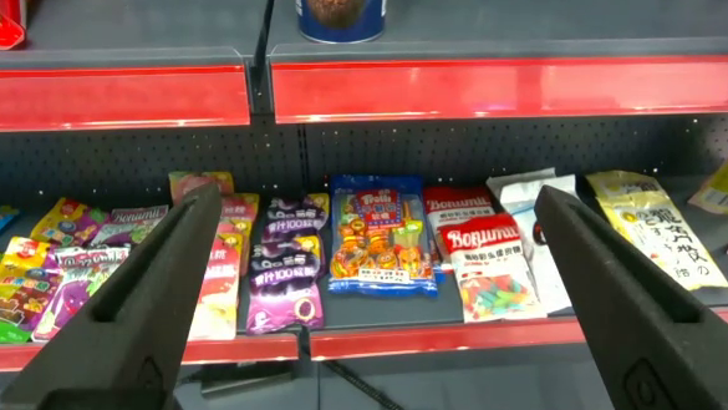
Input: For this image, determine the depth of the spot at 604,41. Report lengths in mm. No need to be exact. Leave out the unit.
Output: 289
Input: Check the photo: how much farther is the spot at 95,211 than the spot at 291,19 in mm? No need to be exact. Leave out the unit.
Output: 380
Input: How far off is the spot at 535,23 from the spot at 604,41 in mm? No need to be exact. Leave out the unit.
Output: 51
